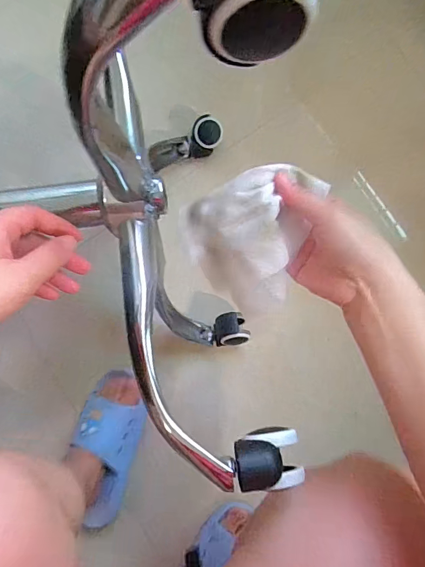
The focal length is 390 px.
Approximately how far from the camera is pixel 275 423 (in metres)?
0.600

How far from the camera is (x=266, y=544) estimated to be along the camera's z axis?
0.370m

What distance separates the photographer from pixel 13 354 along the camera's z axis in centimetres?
66.9

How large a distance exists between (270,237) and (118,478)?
1.504 ft

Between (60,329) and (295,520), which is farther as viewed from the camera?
(60,329)

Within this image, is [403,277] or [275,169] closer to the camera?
[403,277]

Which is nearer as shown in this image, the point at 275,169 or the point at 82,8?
the point at 82,8

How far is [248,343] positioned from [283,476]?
1.099 feet

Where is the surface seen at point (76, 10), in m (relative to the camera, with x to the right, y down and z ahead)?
(-0.064, -0.129, 0.186)

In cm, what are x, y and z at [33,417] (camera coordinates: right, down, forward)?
(-30.6, 23.0, 67.3)

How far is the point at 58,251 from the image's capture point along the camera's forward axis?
26.5 centimetres

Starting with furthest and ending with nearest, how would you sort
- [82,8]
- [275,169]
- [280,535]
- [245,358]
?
1. [245,358]
2. [280,535]
3. [275,169]
4. [82,8]

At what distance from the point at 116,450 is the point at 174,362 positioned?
15.4 cm

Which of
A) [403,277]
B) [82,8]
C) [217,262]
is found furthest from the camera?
[217,262]

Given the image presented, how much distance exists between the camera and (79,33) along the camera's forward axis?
0.193m

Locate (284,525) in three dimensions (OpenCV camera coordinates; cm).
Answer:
(6.8, 22.9, 37.3)

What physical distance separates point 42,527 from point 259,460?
0.161m

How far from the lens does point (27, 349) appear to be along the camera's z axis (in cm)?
67.6

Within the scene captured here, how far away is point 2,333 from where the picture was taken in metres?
0.661

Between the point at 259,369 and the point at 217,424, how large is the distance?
109mm

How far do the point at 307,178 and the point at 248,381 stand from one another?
40.2 centimetres

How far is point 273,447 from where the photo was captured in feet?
1.021

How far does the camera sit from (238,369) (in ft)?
2.087
